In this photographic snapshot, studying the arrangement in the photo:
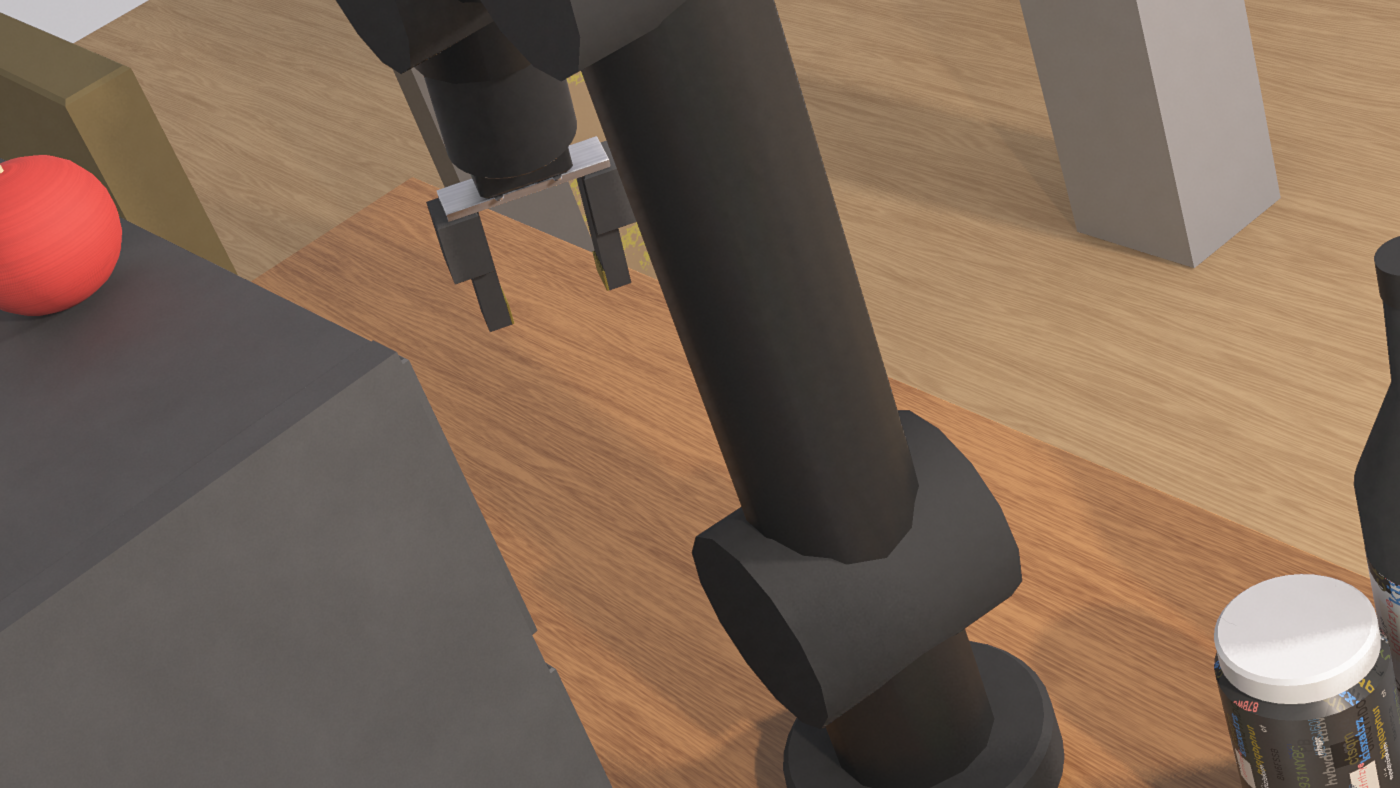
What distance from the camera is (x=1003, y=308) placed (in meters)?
2.94

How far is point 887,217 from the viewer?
3.23 metres

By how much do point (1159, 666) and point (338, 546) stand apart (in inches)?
22.46

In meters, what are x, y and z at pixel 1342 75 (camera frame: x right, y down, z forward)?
(0.952, -0.472, 3.149)

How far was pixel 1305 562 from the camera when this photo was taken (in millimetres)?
1164

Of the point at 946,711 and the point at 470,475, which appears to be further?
the point at 470,475

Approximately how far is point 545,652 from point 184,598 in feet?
2.10

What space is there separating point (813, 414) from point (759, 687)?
32.8 cm

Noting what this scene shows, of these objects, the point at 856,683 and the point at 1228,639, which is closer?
the point at 1228,639

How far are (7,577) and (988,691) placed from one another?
58.5cm

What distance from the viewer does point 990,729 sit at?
1.09 meters

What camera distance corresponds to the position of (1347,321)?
2.68 meters

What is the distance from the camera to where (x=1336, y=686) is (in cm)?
90.1

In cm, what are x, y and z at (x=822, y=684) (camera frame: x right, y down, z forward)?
(5.7, 13.4, 98.0)

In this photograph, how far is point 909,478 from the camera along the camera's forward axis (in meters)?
0.99

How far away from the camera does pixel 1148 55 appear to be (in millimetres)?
2686

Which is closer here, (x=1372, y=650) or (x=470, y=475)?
(x=1372, y=650)

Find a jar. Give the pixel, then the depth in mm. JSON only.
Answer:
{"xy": [1308, 686], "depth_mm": 899}
